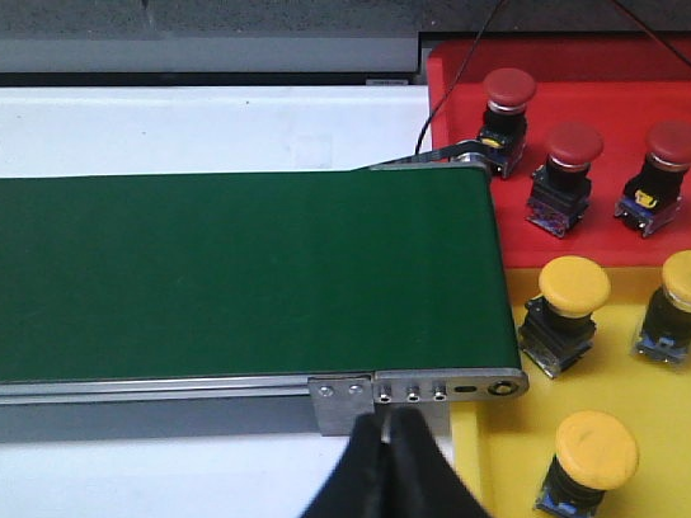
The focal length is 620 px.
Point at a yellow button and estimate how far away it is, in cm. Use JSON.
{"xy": [596, 450], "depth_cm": 28.6}
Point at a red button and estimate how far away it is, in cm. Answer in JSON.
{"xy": [675, 142], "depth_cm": 40.5}
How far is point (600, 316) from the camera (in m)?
0.419
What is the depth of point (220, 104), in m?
0.563
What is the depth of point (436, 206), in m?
0.386
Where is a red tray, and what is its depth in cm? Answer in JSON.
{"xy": [617, 85], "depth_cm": 56.4}
